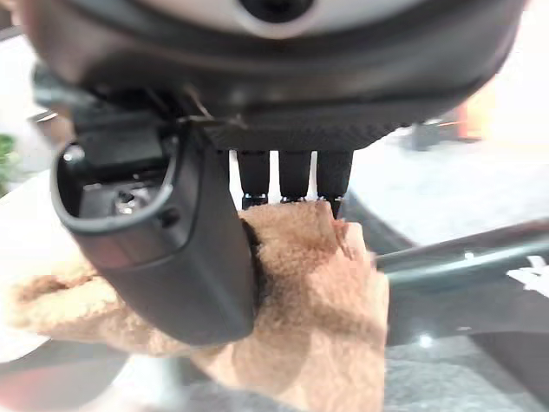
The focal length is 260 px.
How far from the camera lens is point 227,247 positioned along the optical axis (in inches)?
3.01

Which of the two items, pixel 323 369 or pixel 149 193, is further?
pixel 323 369

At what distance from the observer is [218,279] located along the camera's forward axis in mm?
74

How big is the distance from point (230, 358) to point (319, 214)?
2.61 inches

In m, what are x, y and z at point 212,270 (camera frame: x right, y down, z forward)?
(-0.017, 0.018, 0.071)

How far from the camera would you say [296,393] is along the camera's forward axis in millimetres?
93

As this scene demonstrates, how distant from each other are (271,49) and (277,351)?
0.095 metres

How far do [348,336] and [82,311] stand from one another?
0.317ft

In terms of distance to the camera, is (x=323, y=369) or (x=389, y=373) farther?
(x=389, y=373)

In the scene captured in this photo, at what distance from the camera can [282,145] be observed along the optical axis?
0.082 m

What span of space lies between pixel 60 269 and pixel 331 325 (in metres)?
0.104

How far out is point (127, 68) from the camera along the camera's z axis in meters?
0.052

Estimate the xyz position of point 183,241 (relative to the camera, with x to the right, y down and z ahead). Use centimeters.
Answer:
(-2.1, 0.8, 6.1)

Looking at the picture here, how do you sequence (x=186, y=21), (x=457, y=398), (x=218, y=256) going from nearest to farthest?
(x=186, y=21), (x=218, y=256), (x=457, y=398)

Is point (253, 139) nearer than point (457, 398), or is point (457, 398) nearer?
point (253, 139)

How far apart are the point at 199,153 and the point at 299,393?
0.296 feet

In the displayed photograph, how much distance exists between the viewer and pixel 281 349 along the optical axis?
0.313 ft

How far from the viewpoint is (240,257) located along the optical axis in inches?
3.27

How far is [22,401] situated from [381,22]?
0.324m

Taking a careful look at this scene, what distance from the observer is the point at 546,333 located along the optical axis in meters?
0.139

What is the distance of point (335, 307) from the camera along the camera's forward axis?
9.2cm

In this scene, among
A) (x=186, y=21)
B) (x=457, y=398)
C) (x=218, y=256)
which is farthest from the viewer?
(x=457, y=398)

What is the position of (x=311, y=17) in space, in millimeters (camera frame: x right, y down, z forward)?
(6, -31, 44)
